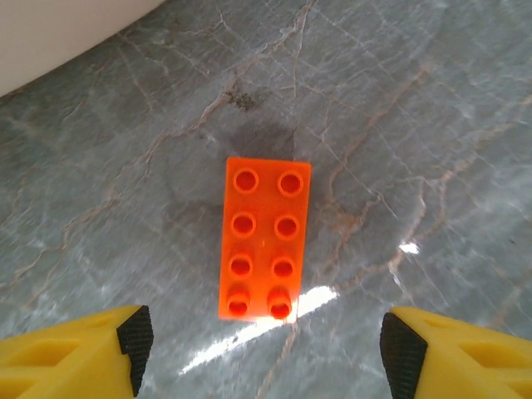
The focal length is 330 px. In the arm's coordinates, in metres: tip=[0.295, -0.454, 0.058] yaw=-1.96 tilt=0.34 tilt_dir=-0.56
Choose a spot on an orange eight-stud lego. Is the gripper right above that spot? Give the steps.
Orange eight-stud lego: pixel (264, 239)
Going straight down, the gripper lands at: (261, 280)
Gap right in the picture ≈ 0.002 m
Gap up in the picture ≈ 0.016 m
Picture right, in the arm's axes = (cos(yaw), sin(yaw)) = (cos(-1.96), sin(-1.96)) = (-0.379, -0.925)
Picture up, in the arm's axes = (-sin(yaw), cos(yaw)) = (0.925, -0.379)
Move = gap right * picture right + gap up * picture up = 0.002 * (-0.379, -0.925) + 0.016 * (0.925, -0.379) = (0.014, -0.008) m
Target = tip + move = (0.295, -0.454) + (0.014, -0.008) = (0.309, -0.462) m
Length of the move = sqrt(0.014^2 + (-0.008)^2) = 0.016 m
Lined up (within 0.02 m)? 0.016 < 0.02, so yes
